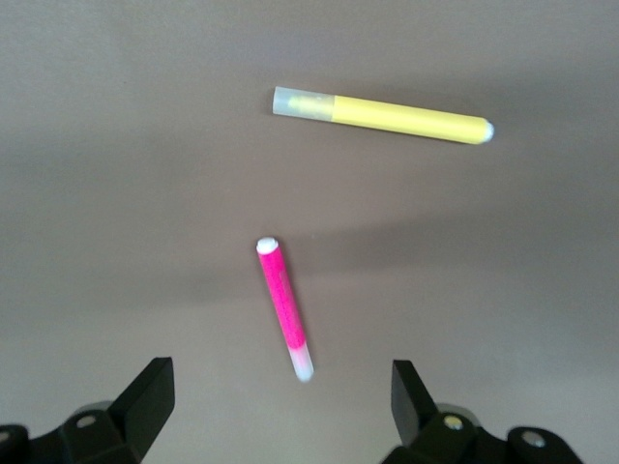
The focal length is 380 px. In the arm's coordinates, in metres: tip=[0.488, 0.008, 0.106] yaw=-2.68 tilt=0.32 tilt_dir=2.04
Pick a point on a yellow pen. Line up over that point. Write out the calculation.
Yellow pen: pixel (291, 101)
Going straight down, the gripper lands at: (294, 249)
Gap right in the image ≈ 0.001 m
Gap up in the image ≈ 0.101 m
Image right, in the arm's axes = (cos(yaw), sin(yaw)) = (cos(-2.68), sin(-2.68)) = (-0.895, -0.445)
Image up, in the arm's axes = (-sin(yaw), cos(yaw)) = (0.445, -0.895)
Move = gap right × image right + gap up × image up = 0.001 × (-0.895, -0.445) + 0.101 × (0.445, -0.895) = (0.044, -0.091) m
Target = tip + move = (0.488, 0.008) + (0.044, -0.091) = (0.532, -0.083) m
Length of the move = √(0.044² + (-0.091)²) = 0.101 m
Already lined up (within 0.02 m)? 0.101 ≥ 0.02, so no
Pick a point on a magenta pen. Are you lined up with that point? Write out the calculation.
Magenta pen: pixel (269, 253)
Going straight down, the gripper lands at: (294, 249)
Gap right in the image ≈ -0.017 m
Gap up in the image ≈ 0.003 m
Image right, in the arm's axes = (cos(yaw), sin(yaw)) = (cos(-2.68), sin(-2.68)) = (-0.895, -0.445)
Image up, in the arm's axes = (-sin(yaw), cos(yaw)) = (0.445, -0.895)
Move = gap right × image right + gap up × image up = -0.017 × (-0.895, -0.445) + 0.003 × (0.445, -0.895) = (0.017, 0.005) m
Target = tip + move = (0.488, 0.008) + (0.017, 0.005) = (0.505, 0.013) m
Length of the move = √(0.017² + 0.005²) = 0.018 m
Lined up (within 0.02 m)? 0.018 < 0.02, so yes
